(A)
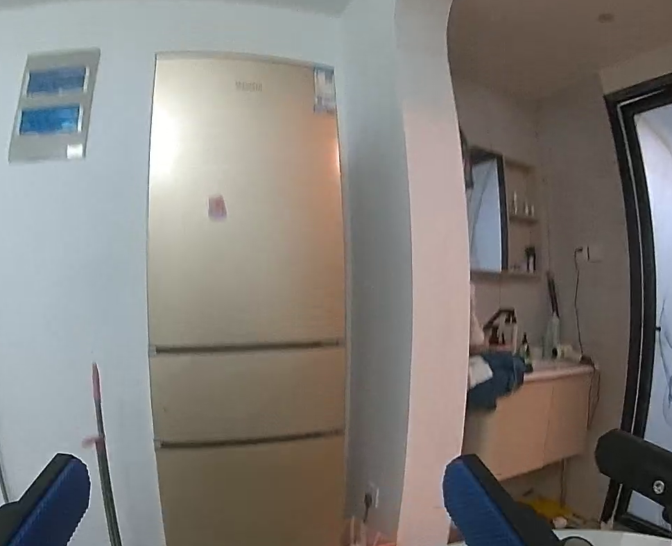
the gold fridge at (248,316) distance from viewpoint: 1.1 m
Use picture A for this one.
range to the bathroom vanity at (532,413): 1.5 m
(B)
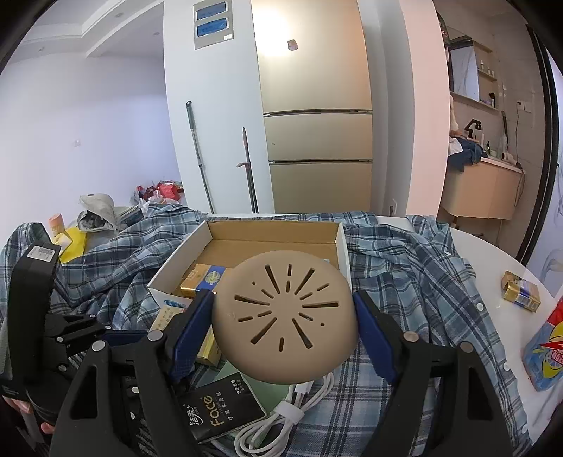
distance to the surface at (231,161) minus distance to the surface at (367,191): 0.6 m
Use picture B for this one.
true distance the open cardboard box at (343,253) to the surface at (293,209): 0.9 m
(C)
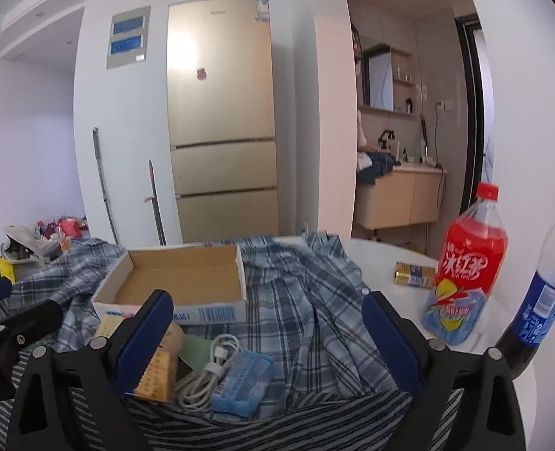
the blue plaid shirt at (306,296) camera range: 0.4 m
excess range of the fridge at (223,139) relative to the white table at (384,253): 0.6 m
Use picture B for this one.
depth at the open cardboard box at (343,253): 0.3 m
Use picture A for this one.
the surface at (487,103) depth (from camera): 2.1 m
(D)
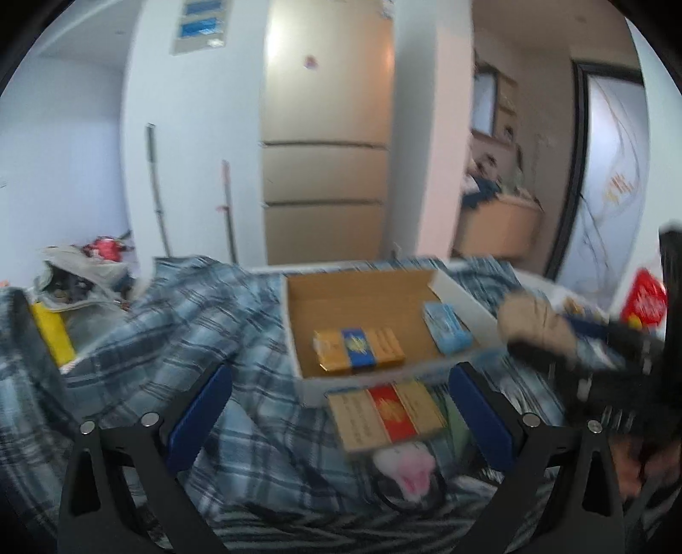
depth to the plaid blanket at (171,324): 0.3 m
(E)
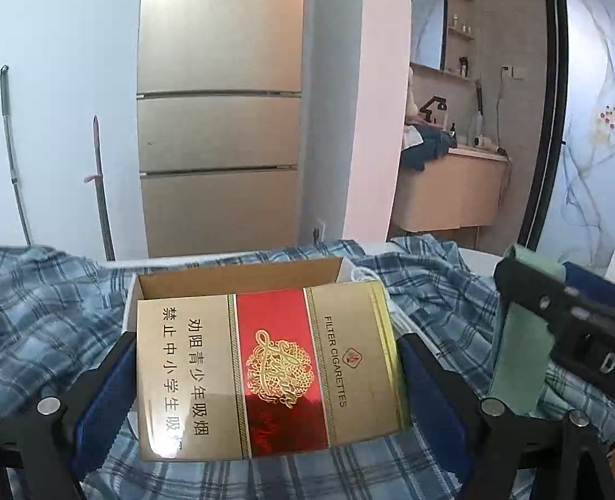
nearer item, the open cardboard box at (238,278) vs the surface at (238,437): The surface at (238,437)
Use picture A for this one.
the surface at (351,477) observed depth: 1.6 m
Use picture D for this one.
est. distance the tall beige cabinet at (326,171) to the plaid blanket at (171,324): 0.9 m
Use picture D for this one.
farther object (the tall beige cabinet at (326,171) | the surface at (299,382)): The tall beige cabinet at (326,171)
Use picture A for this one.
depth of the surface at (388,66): 1.5 m
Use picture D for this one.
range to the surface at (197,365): 0.2 m
